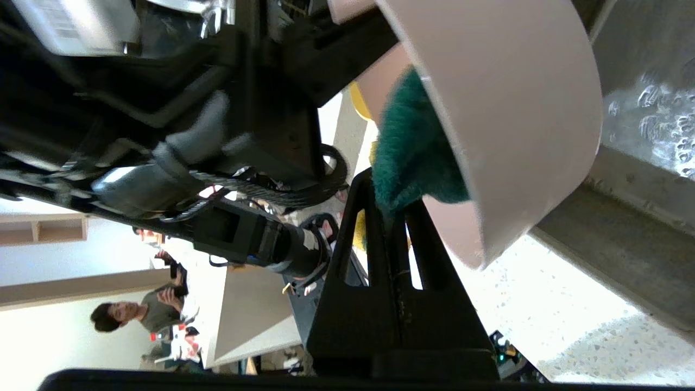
Quick check: how far is point x=208, y=282 from point x=75, y=323 (m)?
Close to 2.53 m.
Between point x=52, y=363 and point x=50, y=320, what's the distance (m)?
Roughly 0.37 m.
How far away does point x=52, y=363 sit from the point where this was shot (m)?
About 2.98 m from the camera.
Please report the distance between the lens and point x=366, y=135. Report lengths in m.
Maybe 0.52 m.
How far into the scene is point x=50, y=320, counting from the camera (m)?
2.96 m.
Is point x=38, y=370 farther from the camera than point x=208, y=282? Reply YES or NO.
YES
Checking: how far is point x=75, y=323 from my camera right now (m)?
About 3.05 m.
